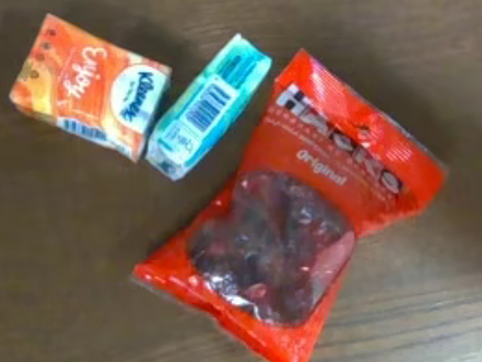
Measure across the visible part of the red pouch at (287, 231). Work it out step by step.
Real size ≈ 15.1 cm
Opposite edges: (219, 324), (377, 111)
Size in pixels = sqrt((377 - 219)^2 + (324 - 111)^2) = 265 px
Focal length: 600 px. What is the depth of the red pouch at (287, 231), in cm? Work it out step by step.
Depth = focal length * real size / size in pixels = 600 * 15.1 / 265 = 34.2 cm
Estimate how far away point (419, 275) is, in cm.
38.6
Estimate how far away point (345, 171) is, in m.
0.339
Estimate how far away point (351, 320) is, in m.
0.377
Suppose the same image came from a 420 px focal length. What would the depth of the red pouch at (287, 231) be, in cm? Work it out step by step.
Depth = focal length * real size / size in pixels = 420 * 15.1 / 265 = 23.9 cm
